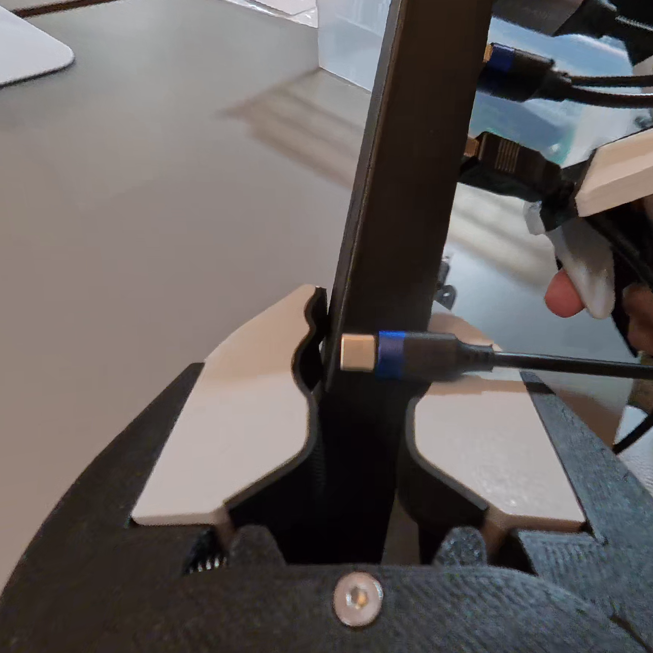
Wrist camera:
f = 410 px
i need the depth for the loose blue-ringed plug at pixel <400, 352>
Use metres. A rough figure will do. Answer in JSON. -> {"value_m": 0.08}
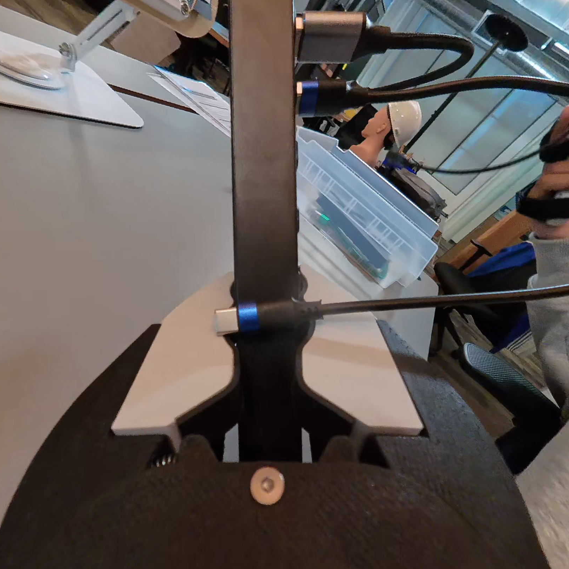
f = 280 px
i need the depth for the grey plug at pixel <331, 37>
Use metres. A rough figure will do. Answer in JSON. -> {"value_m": 0.10}
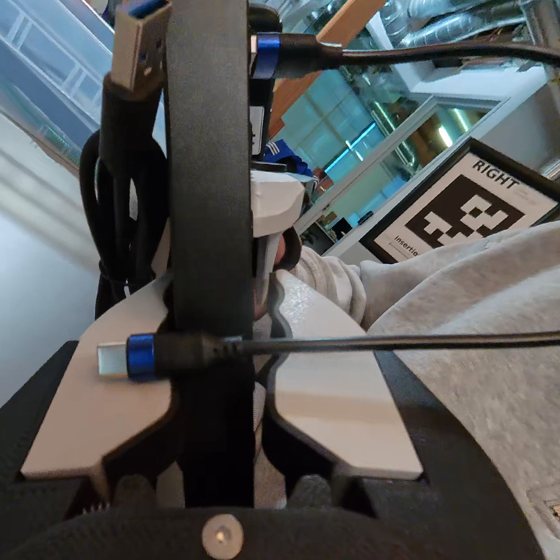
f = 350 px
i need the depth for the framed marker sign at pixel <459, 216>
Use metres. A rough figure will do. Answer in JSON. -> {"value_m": 0.82}
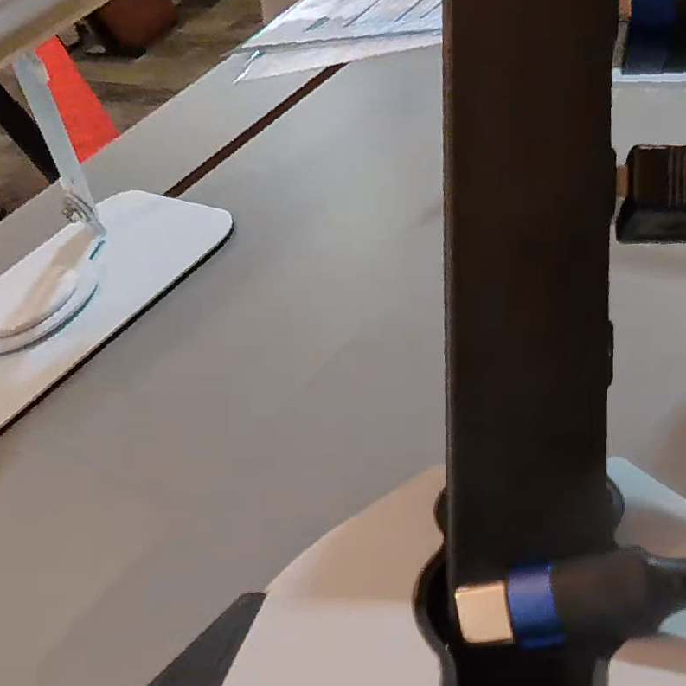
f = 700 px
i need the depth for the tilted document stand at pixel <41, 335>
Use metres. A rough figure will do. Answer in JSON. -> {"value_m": 0.47}
